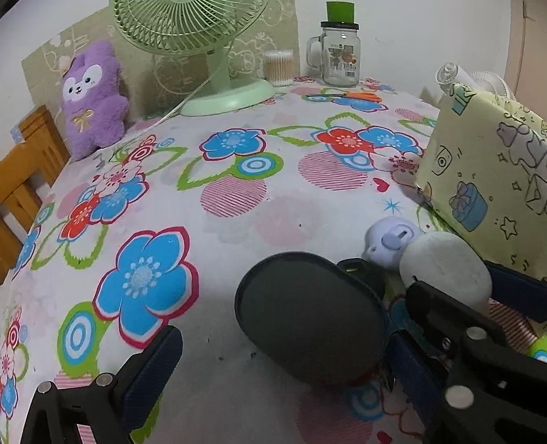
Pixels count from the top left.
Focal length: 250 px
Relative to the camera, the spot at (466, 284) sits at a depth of 3 inches.
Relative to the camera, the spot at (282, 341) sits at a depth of 4 inches.
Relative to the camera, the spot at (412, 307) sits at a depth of 4 inches.
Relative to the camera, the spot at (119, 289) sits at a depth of 6 inches.
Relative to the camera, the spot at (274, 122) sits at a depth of 12 inches.
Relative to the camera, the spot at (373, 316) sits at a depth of 4 inches.
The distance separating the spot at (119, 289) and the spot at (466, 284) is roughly 8 inches.
